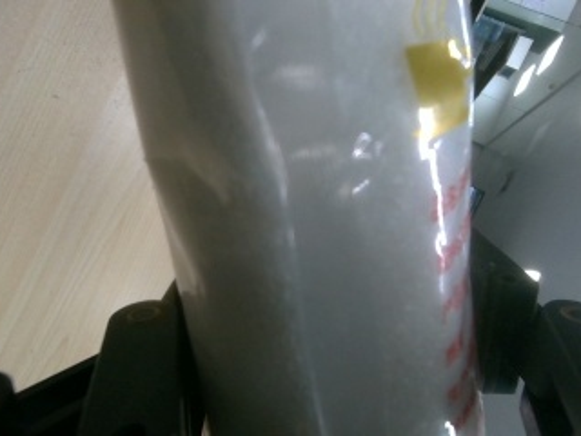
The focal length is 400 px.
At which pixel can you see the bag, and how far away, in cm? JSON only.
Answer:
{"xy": [315, 226], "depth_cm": 5.6}

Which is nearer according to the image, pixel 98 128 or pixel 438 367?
pixel 438 367

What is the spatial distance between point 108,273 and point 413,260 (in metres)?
0.293

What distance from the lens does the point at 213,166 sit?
5.4 cm

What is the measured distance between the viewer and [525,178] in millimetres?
3631

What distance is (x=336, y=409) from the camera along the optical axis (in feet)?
0.204

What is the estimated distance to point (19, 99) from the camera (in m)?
0.170

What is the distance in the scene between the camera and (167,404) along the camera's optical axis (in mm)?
53

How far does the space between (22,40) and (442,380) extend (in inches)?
7.53

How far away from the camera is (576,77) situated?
142.79 inches

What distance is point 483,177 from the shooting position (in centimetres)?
399.9

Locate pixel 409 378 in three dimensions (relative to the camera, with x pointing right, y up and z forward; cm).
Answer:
(2.0, -2.6, 6.4)

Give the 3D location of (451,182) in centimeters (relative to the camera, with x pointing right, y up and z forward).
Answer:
(2.5, 0.5, 6.0)

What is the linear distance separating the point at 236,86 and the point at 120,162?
0.230 metres

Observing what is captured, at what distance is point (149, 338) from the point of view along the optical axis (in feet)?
0.213

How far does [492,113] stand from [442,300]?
473.5 centimetres

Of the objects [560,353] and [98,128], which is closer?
[560,353]
